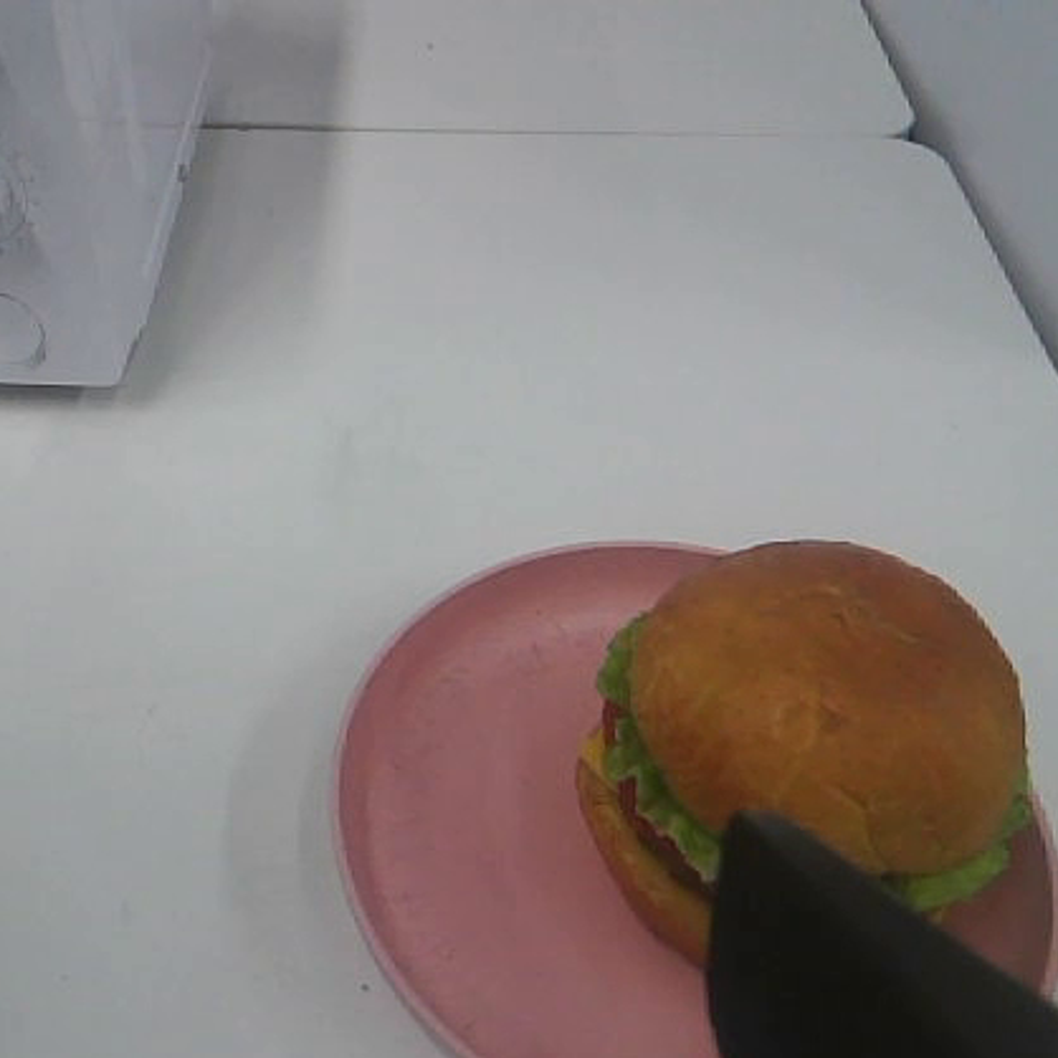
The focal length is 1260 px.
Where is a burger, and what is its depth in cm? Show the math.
Position in the image: (823, 697)
Opposite edges: (579, 782), (1020, 704)
Apparent span = sqrt((1020 - 579)^2 + (782 - 704)^2) = 448 px
Real span ≈ 11.0 cm
Distance from the camera = focal length * real span / apparent span = 1260 * 11.0 / 448 = 30.9 cm
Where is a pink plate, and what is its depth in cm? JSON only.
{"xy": [482, 839], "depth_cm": 37.5}
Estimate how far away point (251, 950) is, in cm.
37.6
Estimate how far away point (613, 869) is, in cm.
34.5
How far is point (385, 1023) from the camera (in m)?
0.357
